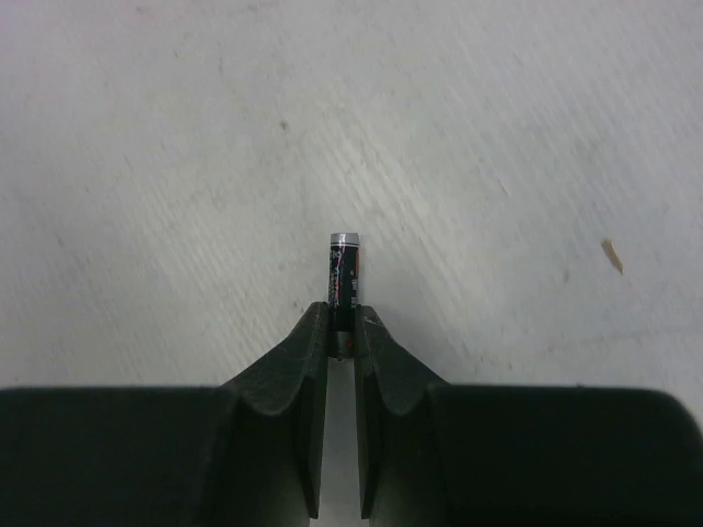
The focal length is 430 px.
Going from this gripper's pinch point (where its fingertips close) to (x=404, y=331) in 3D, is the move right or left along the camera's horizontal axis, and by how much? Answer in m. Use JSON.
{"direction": "right", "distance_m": 0.022}

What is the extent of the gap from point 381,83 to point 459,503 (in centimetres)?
14.9

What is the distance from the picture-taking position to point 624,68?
0.149 metres

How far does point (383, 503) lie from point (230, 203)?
11.7cm

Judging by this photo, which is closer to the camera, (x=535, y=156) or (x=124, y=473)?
(x=124, y=473)

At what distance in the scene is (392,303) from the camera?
15.1 cm

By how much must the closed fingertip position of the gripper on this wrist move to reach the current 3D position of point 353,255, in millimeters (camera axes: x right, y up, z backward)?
(4, 21, 0)

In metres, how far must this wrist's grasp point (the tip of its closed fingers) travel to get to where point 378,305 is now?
0.014

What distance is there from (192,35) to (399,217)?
10.5 centimetres

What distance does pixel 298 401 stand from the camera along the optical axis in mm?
70

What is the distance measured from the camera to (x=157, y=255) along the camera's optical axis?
159 millimetres

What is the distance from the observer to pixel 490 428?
0.104 ft

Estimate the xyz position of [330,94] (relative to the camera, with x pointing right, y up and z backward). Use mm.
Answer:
(-7, 61, -157)

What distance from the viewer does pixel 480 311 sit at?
149 millimetres

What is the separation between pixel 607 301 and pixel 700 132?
6.6 cm

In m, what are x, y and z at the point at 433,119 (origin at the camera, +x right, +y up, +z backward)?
(0.030, 0.051, -0.154)

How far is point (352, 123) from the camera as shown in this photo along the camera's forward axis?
0.511 ft

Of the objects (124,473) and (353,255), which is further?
(353,255)

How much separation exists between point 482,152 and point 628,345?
82 millimetres

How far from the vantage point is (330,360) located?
152 mm

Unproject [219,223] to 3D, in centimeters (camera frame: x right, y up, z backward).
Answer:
(-4.7, 1.4, -15.8)

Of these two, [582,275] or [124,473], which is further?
[582,275]

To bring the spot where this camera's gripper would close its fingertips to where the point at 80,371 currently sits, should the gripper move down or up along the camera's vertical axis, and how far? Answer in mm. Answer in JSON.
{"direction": "down", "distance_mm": 22}

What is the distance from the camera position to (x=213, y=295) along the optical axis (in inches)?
6.16

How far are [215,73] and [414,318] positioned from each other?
0.117 metres
